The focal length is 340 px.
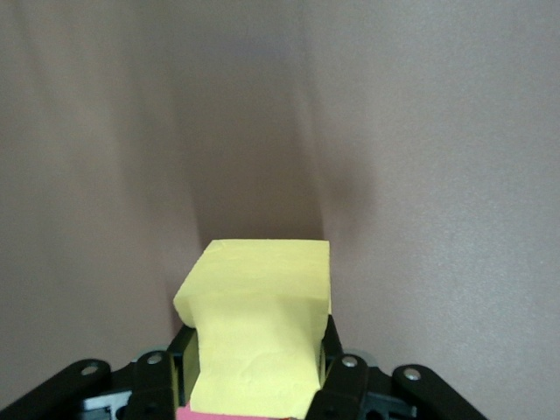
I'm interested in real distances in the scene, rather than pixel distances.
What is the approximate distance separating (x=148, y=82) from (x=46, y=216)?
4.92 inches

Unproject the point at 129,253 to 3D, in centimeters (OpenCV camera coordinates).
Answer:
(-10.3, 2.7, 22.7)

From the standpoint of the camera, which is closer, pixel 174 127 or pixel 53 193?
pixel 174 127

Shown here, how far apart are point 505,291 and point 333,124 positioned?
0.124 metres

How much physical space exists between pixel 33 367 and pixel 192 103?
10.27 inches

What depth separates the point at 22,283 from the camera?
25.8 cm

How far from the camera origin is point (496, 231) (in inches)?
6.63

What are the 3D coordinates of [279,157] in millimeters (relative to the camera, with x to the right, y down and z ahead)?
(-2, -31, 186)

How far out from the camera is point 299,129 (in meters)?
0.180

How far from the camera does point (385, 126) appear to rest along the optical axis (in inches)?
6.68

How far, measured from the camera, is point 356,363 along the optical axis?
11.4cm

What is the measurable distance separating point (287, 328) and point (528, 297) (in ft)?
0.427

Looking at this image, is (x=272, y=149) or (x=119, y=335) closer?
(x=272, y=149)

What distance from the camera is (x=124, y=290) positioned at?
0.236 m

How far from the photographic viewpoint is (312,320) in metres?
0.130

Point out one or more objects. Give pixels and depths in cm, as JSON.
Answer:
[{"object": "yellow block", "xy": [257, 328], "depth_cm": 13.3}]

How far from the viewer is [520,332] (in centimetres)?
17.7

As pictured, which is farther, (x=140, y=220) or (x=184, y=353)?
(x=140, y=220)
